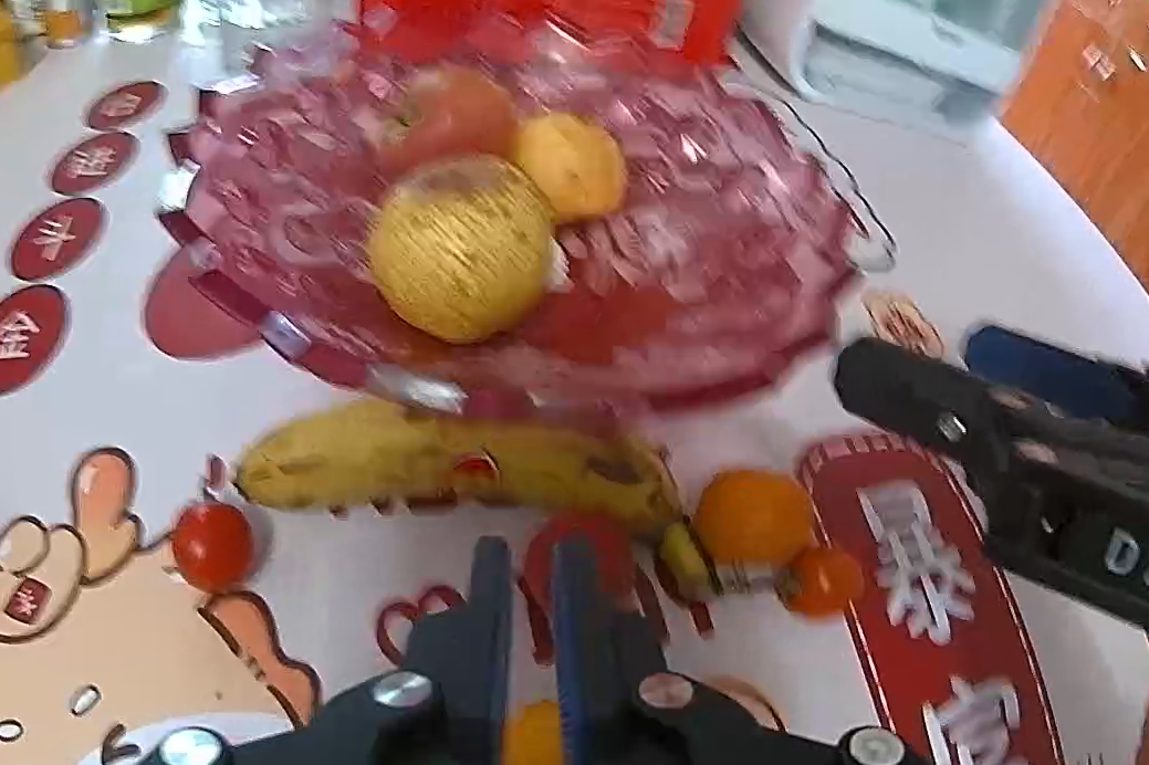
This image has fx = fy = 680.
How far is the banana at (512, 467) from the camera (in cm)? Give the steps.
Actual size ≈ 13.6 cm
Endpoints: (249, 447), (671, 480)
Size in the image = sqrt((671 - 249)^2 + (480 - 447)^2) = 423 px
Distance = focal length * actual size / size in the image = 680 * 13.6 / 423 = 21.9 cm
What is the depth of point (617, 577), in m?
0.201
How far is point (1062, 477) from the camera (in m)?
0.075
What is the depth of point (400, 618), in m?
0.200
